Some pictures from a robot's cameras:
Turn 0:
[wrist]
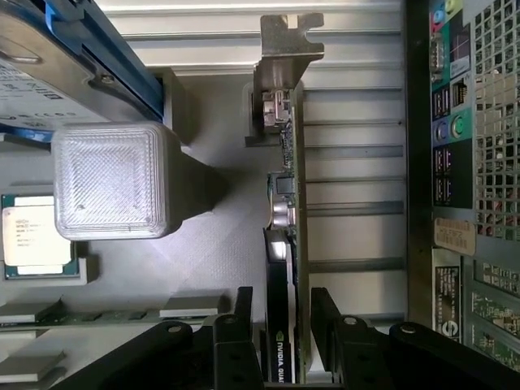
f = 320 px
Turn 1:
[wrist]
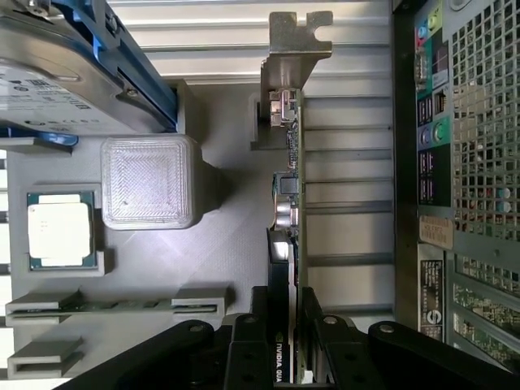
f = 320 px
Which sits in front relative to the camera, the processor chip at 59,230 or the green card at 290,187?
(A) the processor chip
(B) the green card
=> (B)
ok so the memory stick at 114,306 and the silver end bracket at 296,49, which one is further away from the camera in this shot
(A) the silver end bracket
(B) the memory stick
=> (B)
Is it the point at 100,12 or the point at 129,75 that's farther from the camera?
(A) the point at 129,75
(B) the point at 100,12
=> (A)
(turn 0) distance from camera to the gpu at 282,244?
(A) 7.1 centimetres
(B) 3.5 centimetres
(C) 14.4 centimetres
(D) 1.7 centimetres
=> (C)
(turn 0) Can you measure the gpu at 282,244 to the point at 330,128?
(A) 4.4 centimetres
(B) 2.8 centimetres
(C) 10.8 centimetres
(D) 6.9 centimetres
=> (C)
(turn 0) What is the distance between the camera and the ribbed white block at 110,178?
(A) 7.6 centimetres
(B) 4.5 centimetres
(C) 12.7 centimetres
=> (A)
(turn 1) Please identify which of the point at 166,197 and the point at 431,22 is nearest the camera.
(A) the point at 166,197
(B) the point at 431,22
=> (A)
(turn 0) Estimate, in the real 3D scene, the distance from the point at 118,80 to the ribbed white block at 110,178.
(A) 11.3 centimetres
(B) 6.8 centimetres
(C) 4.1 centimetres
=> (B)
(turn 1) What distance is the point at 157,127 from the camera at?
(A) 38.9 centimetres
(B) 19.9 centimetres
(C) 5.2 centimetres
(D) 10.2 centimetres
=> (B)
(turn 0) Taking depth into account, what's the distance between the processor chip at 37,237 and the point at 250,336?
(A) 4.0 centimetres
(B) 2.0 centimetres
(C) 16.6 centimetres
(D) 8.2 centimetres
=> (C)
